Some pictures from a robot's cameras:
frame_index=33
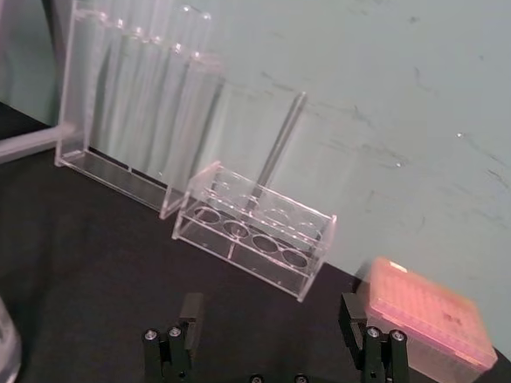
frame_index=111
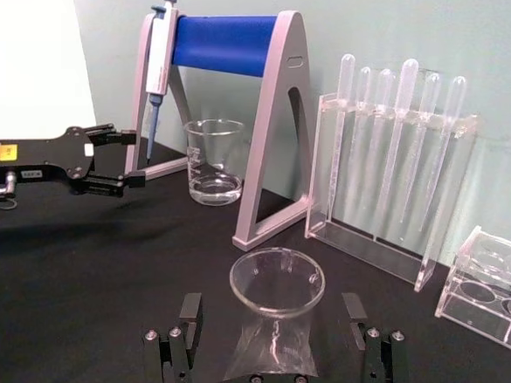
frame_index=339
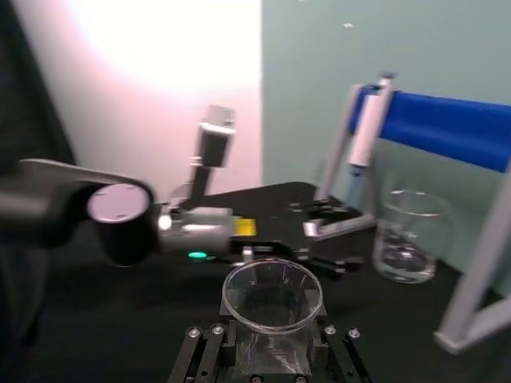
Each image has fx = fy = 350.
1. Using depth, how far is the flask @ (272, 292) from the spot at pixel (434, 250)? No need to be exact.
40 cm
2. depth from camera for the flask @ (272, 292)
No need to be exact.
18 cm
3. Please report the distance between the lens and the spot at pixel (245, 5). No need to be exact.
96 cm
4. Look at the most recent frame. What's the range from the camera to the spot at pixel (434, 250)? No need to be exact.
49 cm
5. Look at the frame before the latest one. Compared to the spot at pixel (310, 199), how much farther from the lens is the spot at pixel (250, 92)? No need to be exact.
13 cm
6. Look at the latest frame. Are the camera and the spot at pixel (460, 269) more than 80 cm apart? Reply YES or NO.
NO
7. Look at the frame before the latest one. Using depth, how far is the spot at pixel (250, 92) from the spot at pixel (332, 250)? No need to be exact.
29 cm
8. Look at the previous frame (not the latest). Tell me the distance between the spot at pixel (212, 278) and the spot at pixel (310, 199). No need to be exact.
16 cm
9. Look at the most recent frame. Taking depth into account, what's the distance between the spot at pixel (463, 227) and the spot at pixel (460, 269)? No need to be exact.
7 cm
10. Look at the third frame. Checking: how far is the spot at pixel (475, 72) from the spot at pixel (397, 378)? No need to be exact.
41 cm
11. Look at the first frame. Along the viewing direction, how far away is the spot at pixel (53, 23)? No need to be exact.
38 cm
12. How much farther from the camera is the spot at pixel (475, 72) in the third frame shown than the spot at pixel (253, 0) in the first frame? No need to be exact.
11 cm
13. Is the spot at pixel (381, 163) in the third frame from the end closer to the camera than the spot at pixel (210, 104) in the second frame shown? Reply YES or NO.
YES
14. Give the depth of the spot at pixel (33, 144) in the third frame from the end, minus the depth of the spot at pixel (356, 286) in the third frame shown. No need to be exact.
-9 cm
